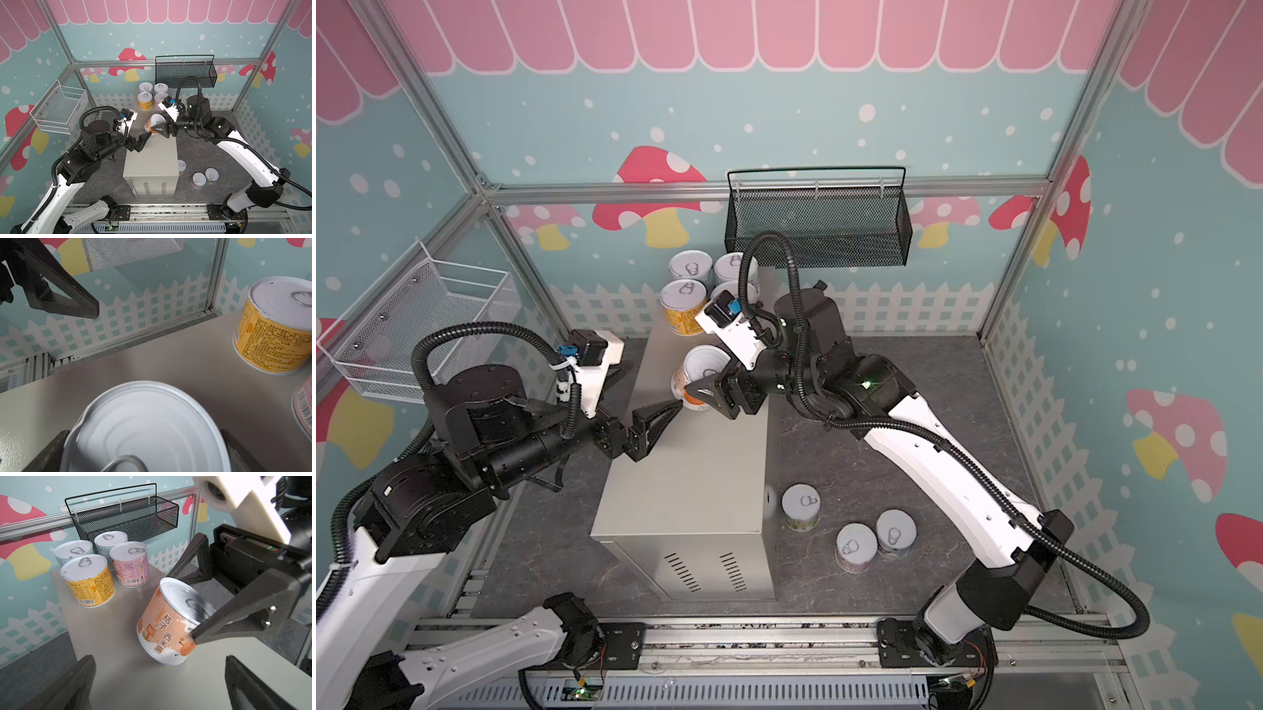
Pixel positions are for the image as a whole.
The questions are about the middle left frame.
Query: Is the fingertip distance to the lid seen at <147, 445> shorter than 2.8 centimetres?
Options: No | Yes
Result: Yes
